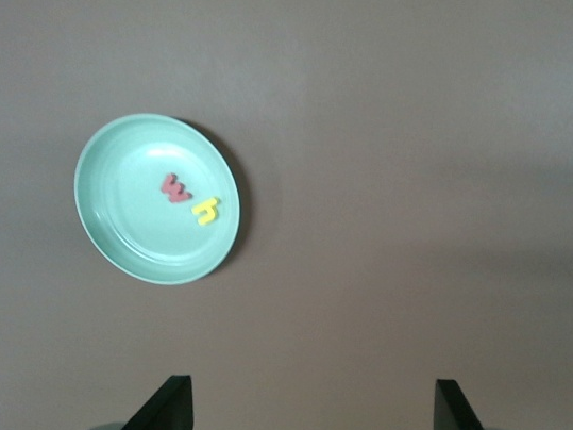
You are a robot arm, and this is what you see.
**Question:** What's the distance to the round mint-green plate at pixel (149, 235) from the camera position? Use cm.
**Answer:** Around 51.2 cm.

**Question:** I'm wondering whether the round mint-green plate at pixel (149, 235) is less wide than 50 cm.
**Answer:** Yes.

